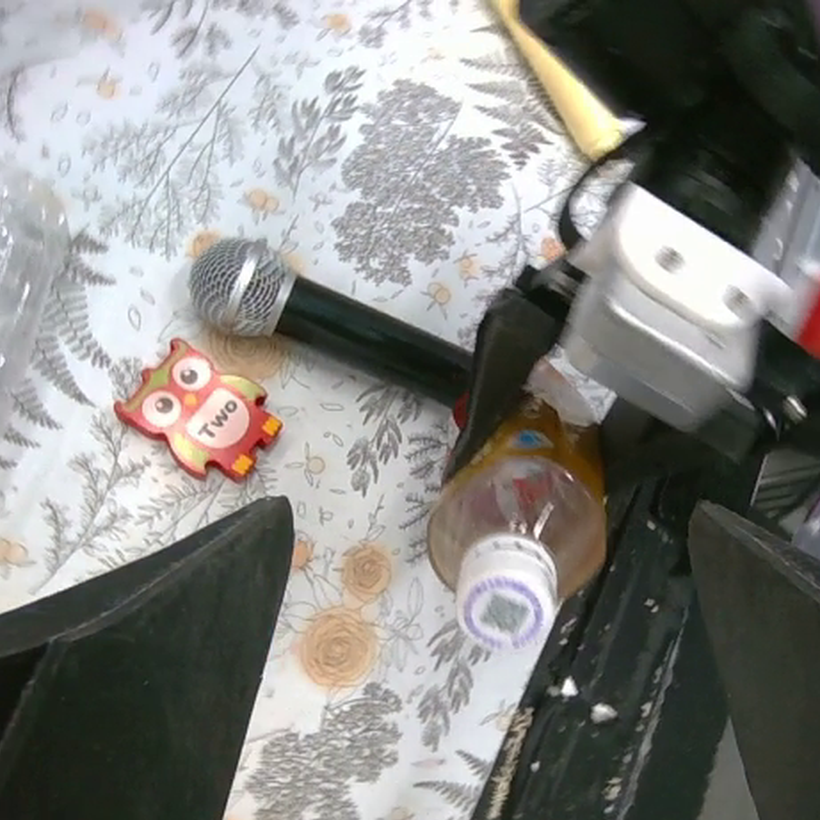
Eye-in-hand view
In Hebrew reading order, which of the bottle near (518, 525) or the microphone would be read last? The microphone
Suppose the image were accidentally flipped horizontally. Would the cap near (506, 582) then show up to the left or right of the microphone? Left
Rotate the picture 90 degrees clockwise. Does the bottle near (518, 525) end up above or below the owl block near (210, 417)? Below
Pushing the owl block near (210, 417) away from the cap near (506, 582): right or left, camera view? Left
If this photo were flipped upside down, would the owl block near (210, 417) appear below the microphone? No
